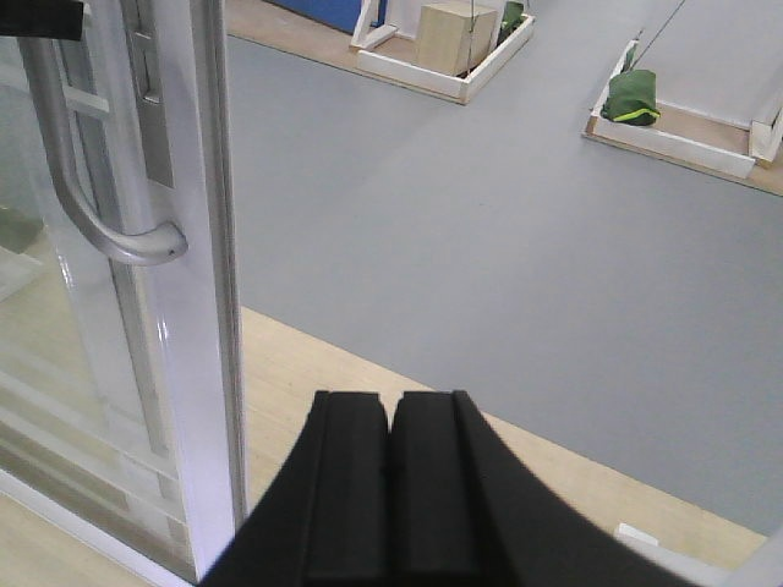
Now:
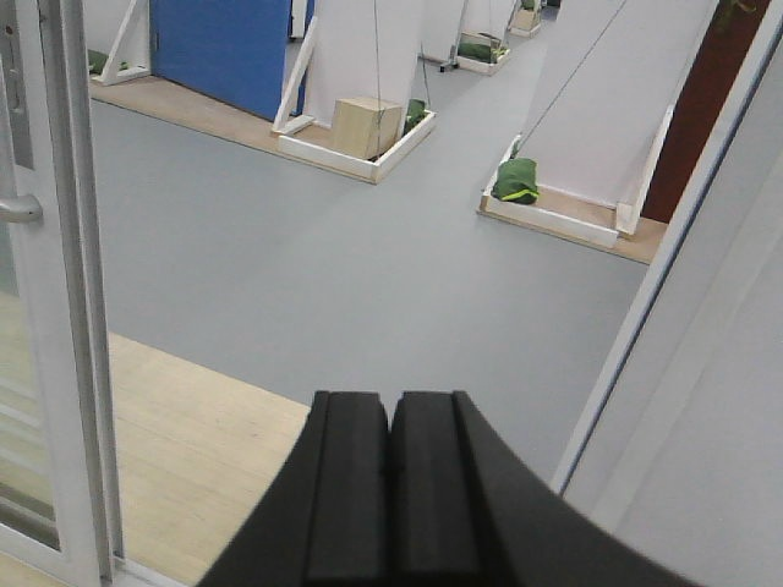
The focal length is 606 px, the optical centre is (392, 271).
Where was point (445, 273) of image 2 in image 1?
[545, 211]
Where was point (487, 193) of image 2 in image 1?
[596, 113]
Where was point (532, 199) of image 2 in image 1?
[651, 120]
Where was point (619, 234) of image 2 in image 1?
[755, 161]
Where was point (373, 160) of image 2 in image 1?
[463, 76]
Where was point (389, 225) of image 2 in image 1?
[480, 154]
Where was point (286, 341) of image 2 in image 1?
[365, 292]
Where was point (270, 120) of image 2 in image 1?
[349, 32]
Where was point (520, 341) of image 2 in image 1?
[633, 295]
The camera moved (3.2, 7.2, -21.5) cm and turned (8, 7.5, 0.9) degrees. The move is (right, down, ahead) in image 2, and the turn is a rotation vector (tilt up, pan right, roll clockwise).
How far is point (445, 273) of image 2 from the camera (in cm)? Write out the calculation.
Match in image 1: (545, 211)
Lens distortion: small
Corrected for the turn = (545, 211) rotated by (-8, -7.5, -0.9) degrees = (462, 295)
Parallax in y = 295 - 273 = 22 px
Pixels from centre = 295 - 271 = 24 px
Depth = (focal length · move down - pixels from centre · move ahead) / parallax = (606 · 7.2 - 24 · (-21.5)) / 22 = (4363.2 - (-516)) / 22 = 4879.2 / 22 = 221.8 cm
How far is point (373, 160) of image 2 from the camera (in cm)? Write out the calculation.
Match in image 1: (463, 76)
Lens distortion: small
Corrected for the turn = (463, 76) rotated by (-8, -7.5, -0.9) degrees = (380, 167)
Parallax in x = 380 - 373 = 7 px, too small to triangulate
Estimated depth ≈ 300.1 cm
